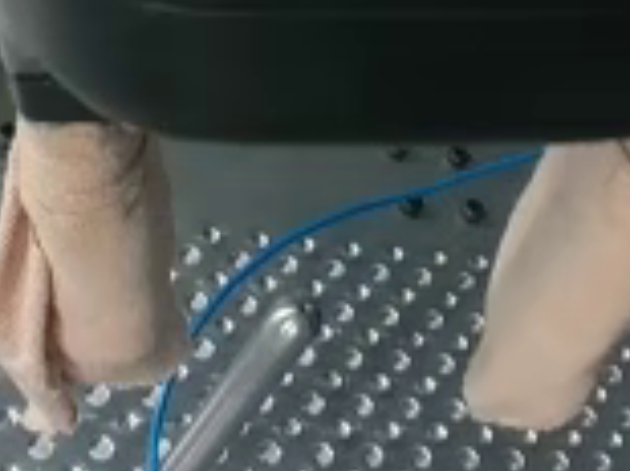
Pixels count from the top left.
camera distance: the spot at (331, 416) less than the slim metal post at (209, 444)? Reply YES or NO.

NO

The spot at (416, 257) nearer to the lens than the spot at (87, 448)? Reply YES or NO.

NO

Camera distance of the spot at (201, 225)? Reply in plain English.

The spot at (201, 225) sits about 18.5 inches away.

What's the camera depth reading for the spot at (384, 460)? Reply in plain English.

It's about 17.5 inches away.

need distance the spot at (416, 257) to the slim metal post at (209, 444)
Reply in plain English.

Roughly 8.5 inches.

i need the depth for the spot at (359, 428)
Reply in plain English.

Roughly 17.6 inches from the viewpoint.

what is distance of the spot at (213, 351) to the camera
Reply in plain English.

Close to 17.4 inches.

